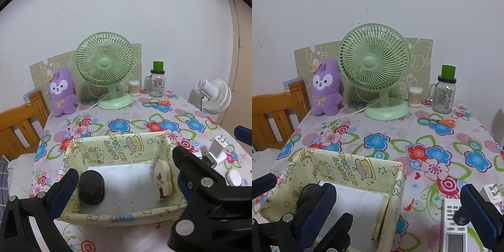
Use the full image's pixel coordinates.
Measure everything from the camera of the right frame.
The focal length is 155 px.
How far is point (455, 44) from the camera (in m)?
0.533
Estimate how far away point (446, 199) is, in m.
0.267
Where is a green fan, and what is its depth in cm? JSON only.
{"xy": [373, 70], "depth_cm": 39.0}
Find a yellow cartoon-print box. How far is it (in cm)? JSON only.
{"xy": [353, 165], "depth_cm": 25.2}
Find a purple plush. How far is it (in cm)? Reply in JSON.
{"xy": [325, 88], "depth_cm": 50.9}
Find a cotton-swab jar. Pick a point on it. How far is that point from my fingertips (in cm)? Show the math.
Where the fingertips would meet: pixel (398, 184), depth: about 12.9 cm
Cotton-swab jar: pixel (415, 96), depth: about 59.3 cm
Forward = object depth - fingertip depth = 59.3 - 12.9 = 46.4 cm
Right of the fingertips: about 7.2 cm
Down from the fingertips: about -21.6 cm
Distance = sqrt(forward^2 + right^2 + down^2) = sqrt(46.4^2 + 7.2^2 + (-21.6)^2) = 51.7 cm
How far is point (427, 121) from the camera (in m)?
0.526
